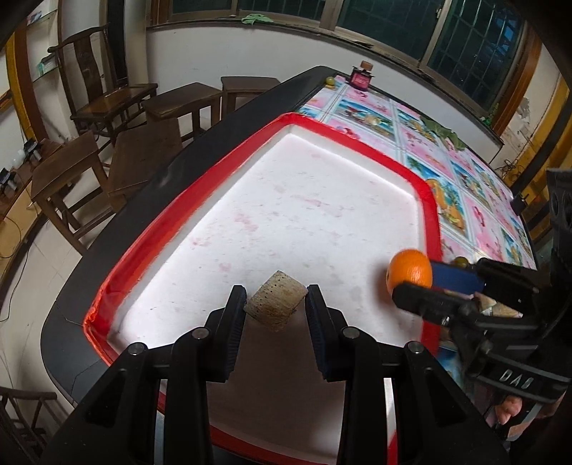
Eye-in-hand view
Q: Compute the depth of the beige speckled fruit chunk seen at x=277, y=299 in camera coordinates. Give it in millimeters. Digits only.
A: 104
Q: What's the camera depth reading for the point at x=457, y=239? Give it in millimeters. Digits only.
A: 228
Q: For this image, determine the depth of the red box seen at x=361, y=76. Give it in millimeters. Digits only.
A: 457
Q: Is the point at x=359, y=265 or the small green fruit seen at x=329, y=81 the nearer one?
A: point at x=359, y=265
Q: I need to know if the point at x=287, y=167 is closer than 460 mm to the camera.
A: yes
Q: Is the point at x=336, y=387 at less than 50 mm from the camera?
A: no
